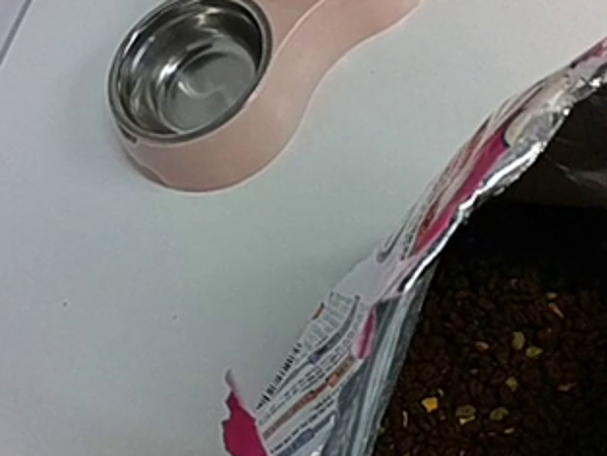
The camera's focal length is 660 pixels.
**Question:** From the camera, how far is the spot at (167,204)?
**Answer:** ~49.6 cm.

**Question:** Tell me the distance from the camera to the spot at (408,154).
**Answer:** ~45.2 cm.

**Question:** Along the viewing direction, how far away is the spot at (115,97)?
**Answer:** ~47.8 cm.

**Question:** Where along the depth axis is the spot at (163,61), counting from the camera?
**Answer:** ~50.2 cm.

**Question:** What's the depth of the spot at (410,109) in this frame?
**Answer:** ~46.2 cm.

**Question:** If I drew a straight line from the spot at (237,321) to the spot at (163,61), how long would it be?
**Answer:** ~21.3 cm.

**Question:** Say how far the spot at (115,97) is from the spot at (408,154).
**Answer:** ~22.1 cm.

